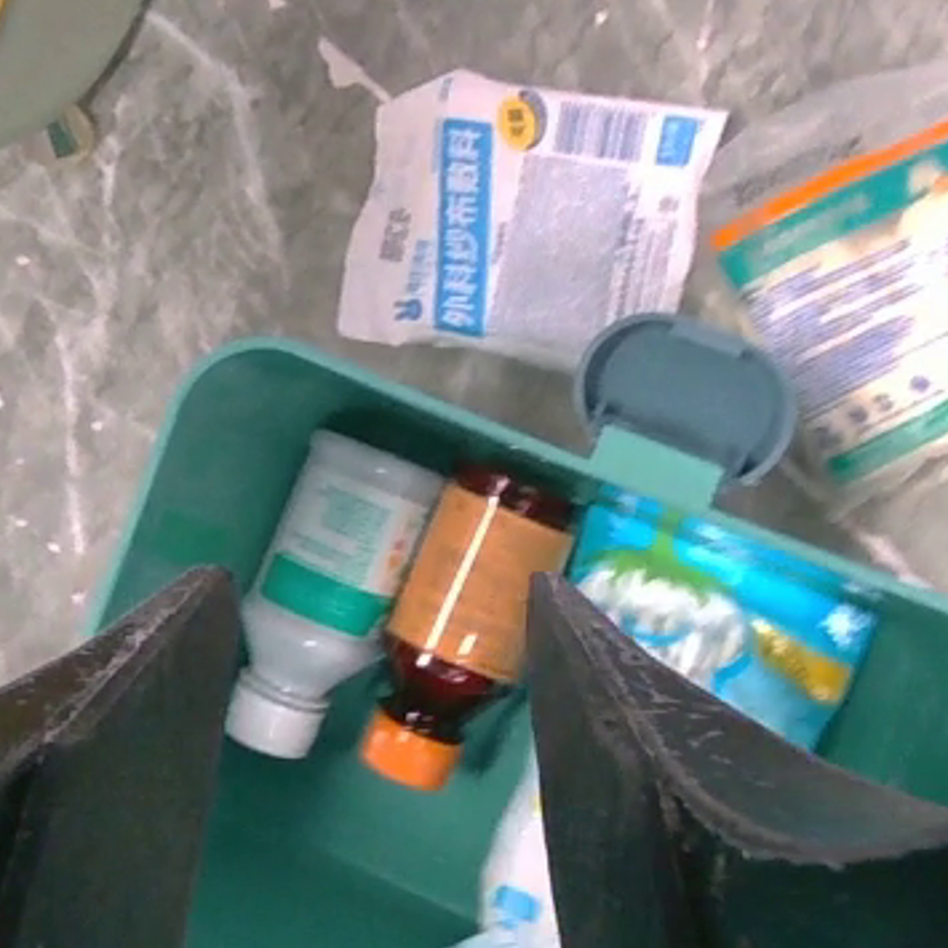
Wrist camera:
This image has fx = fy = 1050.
(1) From the brown bottle, is the gripper toward the right or left edge of the image?
Solution: left
(2) Would the orange cap @ (412, 759) be too far away for the gripper fingertips to reach if they can move at most 14 inches in a straight line?
Solution: no
(3) Which way does the orange cap @ (412, 759) have to go in the picture to reach the brown bottle? Up or down?
Solution: up
